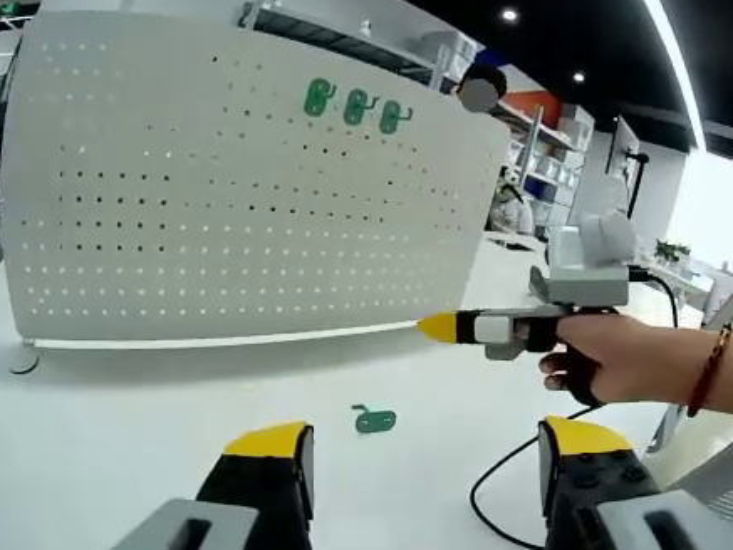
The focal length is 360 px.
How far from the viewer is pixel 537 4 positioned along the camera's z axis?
2.383m

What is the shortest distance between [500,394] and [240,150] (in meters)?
0.441

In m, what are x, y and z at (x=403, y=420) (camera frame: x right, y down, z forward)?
(0.037, 0.161, 0.368)

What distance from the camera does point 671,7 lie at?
4.619 feet

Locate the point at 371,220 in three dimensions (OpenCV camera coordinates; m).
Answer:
(0.006, -0.072, 0.471)

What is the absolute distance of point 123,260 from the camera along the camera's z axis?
12.82 inches

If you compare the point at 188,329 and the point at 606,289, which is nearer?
the point at 606,289

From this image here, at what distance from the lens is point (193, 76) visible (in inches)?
11.37

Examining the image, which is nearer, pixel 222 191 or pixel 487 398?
pixel 222 191

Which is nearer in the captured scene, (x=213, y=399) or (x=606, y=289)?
(x=606, y=289)

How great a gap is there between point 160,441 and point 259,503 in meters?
0.270

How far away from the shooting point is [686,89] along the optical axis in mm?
2014

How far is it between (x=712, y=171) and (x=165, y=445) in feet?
20.465

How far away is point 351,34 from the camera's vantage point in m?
2.040

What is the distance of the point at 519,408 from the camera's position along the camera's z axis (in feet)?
1.356

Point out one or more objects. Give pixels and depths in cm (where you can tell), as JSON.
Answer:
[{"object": "white perforated mounting plate", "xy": [233, 191], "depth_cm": 36.5}, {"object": "white counter", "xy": [76, 436]}, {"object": "black cable", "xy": [473, 493]}]

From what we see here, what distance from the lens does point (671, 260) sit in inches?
107.85

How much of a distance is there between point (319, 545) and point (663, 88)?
5125 mm
